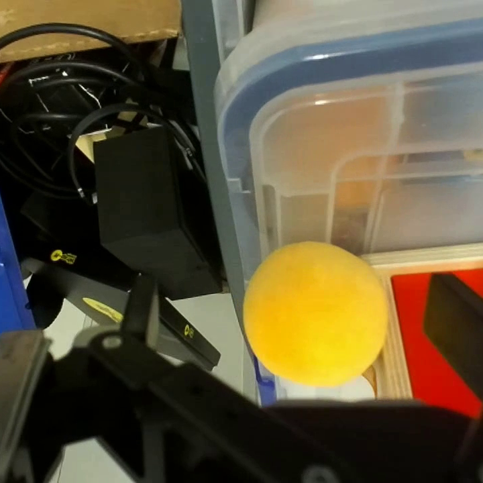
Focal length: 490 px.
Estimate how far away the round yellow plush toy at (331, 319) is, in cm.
21.1
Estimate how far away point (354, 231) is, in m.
0.238
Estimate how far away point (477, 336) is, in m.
0.131
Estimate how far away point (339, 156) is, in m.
0.197
